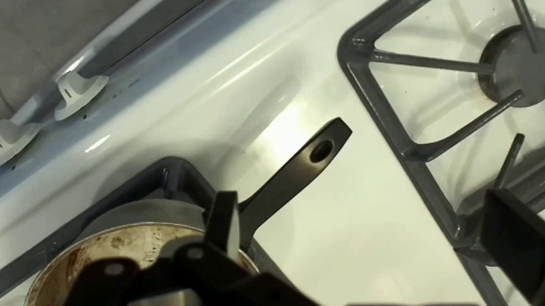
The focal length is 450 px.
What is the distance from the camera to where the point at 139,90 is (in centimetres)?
35.3

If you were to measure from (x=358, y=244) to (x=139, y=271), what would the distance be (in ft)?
1.092

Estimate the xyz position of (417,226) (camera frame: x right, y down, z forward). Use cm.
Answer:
(13.4, 6.8, 41.9)

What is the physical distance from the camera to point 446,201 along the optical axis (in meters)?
0.412

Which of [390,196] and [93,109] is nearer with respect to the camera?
[93,109]

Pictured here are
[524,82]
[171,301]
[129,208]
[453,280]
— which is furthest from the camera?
[453,280]

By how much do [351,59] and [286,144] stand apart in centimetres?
8.5

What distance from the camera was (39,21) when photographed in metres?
1.162

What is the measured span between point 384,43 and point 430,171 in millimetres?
120

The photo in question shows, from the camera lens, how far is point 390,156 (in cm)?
38.8

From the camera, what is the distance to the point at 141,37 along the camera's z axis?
458 mm

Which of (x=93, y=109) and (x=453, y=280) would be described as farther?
(x=453, y=280)

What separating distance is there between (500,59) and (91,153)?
0.329 meters

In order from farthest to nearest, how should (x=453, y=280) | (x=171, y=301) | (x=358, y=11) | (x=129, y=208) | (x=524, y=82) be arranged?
1. (x=453, y=280)
2. (x=524, y=82)
3. (x=358, y=11)
4. (x=129, y=208)
5. (x=171, y=301)

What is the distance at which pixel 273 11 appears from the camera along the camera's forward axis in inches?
13.06

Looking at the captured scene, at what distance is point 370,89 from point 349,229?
13.0cm

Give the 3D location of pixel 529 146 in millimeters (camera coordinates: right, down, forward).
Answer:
(238, -6, 420)

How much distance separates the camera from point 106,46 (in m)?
0.458

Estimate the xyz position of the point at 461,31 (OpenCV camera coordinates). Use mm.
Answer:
(157, -101, 374)

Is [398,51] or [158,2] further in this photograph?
[158,2]

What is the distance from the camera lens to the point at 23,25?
3.812 feet

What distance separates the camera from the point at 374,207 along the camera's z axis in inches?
15.95

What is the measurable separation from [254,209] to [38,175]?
171 mm
